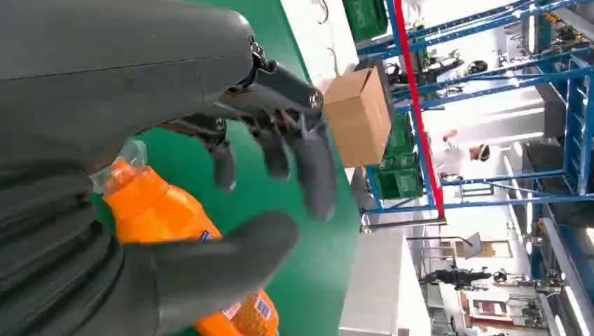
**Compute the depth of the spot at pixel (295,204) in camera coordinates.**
From where the picture was taken, the spot at pixel (295,204) is about 25.2 inches away.

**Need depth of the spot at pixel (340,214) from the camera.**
The range from the camera to the spot at pixel (340,214) is 34.2 inches.

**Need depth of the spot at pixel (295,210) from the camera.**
The spot at pixel (295,210) appears at a camera distance of 25.1 inches.

